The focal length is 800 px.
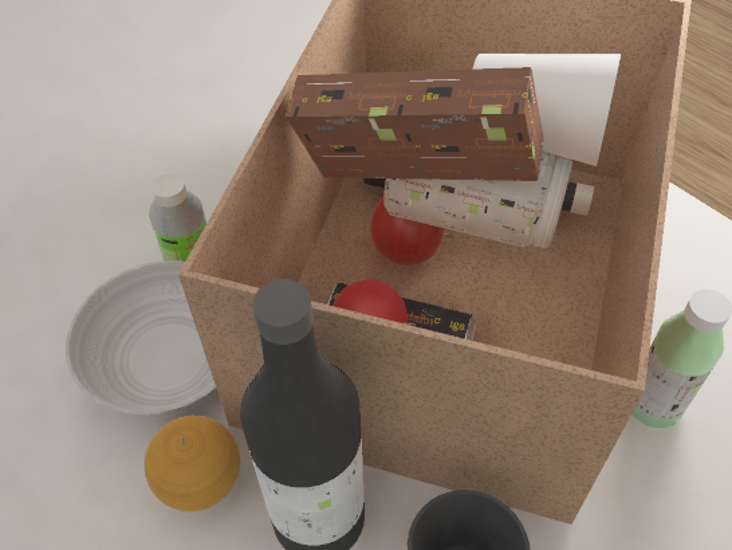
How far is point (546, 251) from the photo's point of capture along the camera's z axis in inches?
31.84

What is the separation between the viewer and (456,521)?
1.970ft

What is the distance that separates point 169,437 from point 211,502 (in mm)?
60

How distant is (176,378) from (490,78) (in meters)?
0.384

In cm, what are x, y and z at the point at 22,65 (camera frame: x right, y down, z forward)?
(-43.8, -26.7, 101.1)

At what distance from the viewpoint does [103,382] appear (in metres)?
0.706

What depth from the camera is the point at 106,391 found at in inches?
27.48

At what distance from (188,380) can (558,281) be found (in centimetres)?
36.8

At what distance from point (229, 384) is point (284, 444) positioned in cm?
17.2

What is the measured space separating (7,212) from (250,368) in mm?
420

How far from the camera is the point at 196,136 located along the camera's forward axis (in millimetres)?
925

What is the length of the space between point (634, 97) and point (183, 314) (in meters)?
0.487

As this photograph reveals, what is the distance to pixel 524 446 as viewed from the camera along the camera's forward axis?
1.844ft

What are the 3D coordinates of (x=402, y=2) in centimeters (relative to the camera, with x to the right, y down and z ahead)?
(3.6, -26.5, 77.8)

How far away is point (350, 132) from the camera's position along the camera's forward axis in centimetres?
61.0

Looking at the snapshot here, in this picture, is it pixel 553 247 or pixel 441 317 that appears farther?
pixel 553 247

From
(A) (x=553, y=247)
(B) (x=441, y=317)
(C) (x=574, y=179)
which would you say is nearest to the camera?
(B) (x=441, y=317)

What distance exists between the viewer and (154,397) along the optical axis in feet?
2.329

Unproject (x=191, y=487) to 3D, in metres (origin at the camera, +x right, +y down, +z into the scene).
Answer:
(-0.134, 0.163, 0.604)

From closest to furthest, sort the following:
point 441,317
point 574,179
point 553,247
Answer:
point 441,317 → point 553,247 → point 574,179

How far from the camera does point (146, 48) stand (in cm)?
102.6

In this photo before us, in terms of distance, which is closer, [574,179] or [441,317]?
[441,317]
